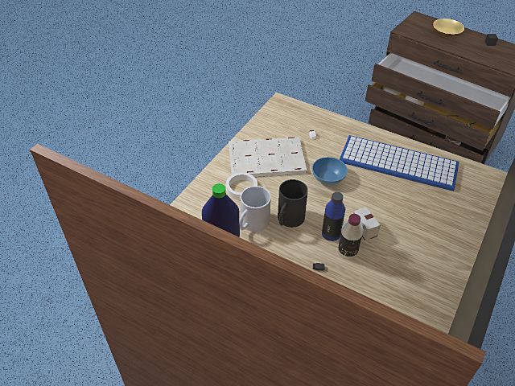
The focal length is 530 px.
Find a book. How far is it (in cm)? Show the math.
Position in the image: (267, 157)
Edges: (230, 159), (302, 155)
Apparent span = sqrt((302 - 230)^2 + (159 - 155)^2) = 72 px
True span: about 23.0 cm
Distance from the camera = focal length * true span / apparent span = 530 * 23.0 / 72 = 169.3 cm
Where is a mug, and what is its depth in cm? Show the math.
Position in the image: (292, 207)
Edges: (289, 227), (294, 180)
Apparent span = sqrt((294 - 289)^2 + (227 - 180)^2) = 47 px
True span: about 13.4 cm
Distance from the camera = focal length * true span / apparent span = 530 * 13.4 / 47 = 151.1 cm
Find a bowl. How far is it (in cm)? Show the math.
Position in the image: (329, 170)
Edges: (312, 170), (347, 170)
Apparent span = 347 - 312 = 35 px
True span: about 10.6 cm
Distance from the camera = focal length * true span / apparent span = 530 * 10.6 / 35 = 160.5 cm
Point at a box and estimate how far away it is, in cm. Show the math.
Position in the image: (368, 223)
Edges: (362, 208), (373, 238)
Apparent span = sqrt((373 - 362)^2 + (238 - 208)^2) = 32 px
True span: about 8.7 cm
Distance from the camera = focal length * true span / apparent span = 530 * 8.7 / 32 = 144.1 cm
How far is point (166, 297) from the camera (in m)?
1.14
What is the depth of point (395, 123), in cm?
287.8
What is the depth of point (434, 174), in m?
1.65
